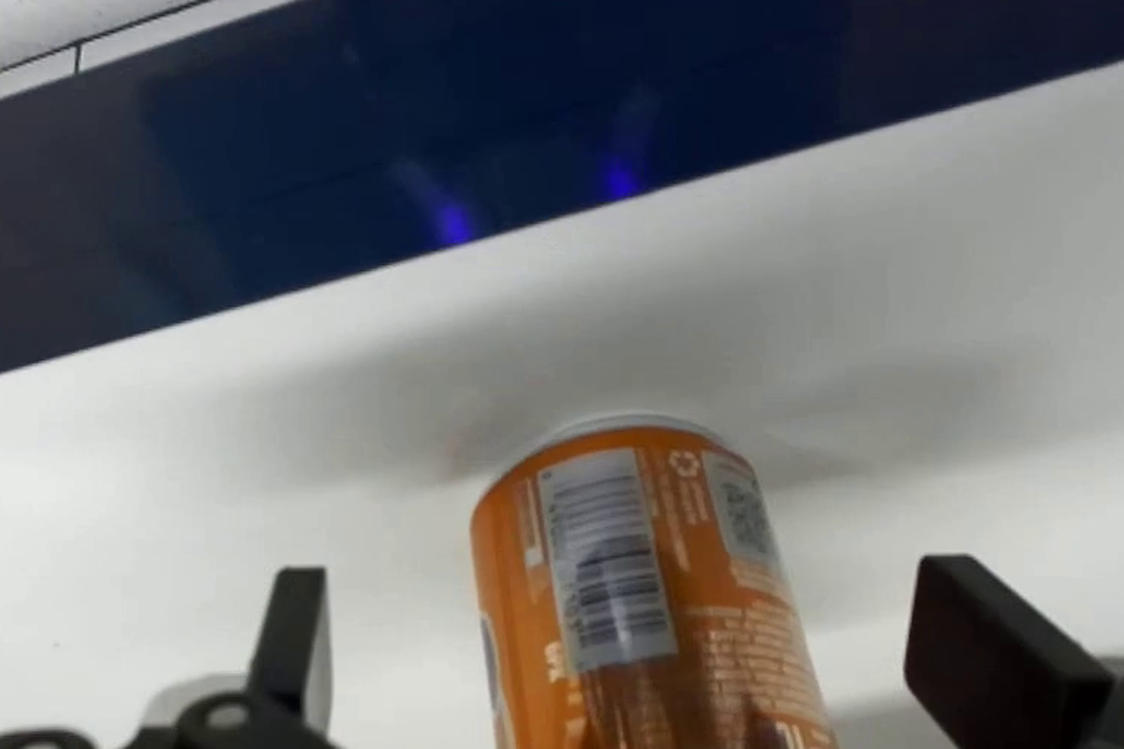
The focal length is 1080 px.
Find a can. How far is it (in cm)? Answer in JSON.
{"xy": [666, 642], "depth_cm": 17.3}
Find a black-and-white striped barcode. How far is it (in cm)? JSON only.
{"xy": [605, 559], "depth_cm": 18.3}
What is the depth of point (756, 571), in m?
0.186
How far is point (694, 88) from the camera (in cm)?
16.4
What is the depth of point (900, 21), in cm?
15.9
